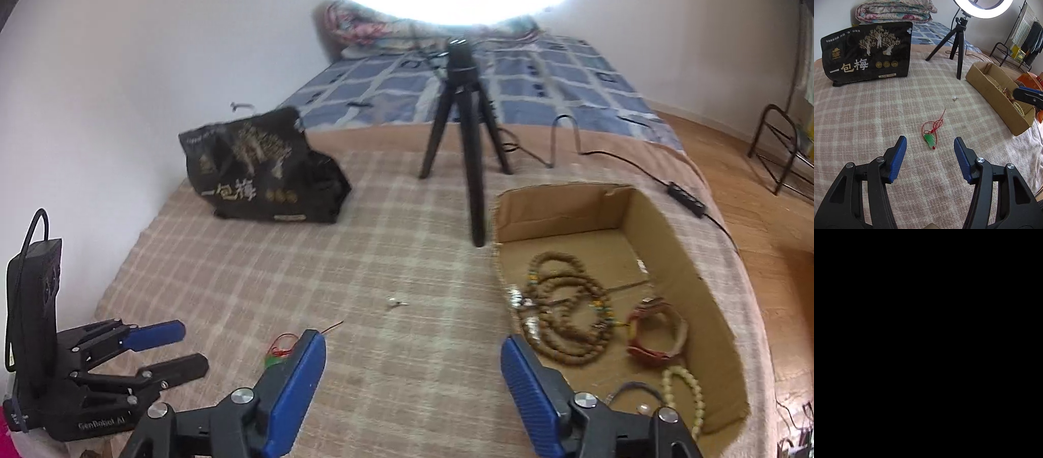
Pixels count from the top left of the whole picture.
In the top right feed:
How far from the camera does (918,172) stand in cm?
16.2

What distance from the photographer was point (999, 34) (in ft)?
4.423

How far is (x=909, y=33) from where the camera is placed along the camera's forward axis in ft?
0.626

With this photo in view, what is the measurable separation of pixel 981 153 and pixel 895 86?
25.2 cm

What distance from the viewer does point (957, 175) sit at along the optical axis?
0.552ft

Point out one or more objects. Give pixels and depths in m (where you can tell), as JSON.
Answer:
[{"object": "black tripod", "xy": [961, 47], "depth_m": 0.273}, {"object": "red cord", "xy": [932, 131]}, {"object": "black snack bag", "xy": [867, 54], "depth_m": 0.197}, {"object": "small pearl bead", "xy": [954, 99], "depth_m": 0.269}]

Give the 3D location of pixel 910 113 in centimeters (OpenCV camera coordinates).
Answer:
(-3.7, -0.2, 22.1)

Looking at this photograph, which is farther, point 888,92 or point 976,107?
point 976,107

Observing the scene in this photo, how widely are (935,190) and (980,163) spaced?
12.4 centimetres

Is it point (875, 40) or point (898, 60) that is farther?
point (898, 60)

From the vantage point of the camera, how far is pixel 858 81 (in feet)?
0.784

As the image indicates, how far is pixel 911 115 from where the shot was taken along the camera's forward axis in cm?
21.9

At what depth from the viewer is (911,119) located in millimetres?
214

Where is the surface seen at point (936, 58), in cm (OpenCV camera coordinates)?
(2.9, -21.2, 37.5)

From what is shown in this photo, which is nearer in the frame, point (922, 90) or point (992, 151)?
point (992, 151)

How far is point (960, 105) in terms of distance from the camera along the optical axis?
0.859 feet

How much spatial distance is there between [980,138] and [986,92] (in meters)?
0.141

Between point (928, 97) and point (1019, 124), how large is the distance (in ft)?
0.845
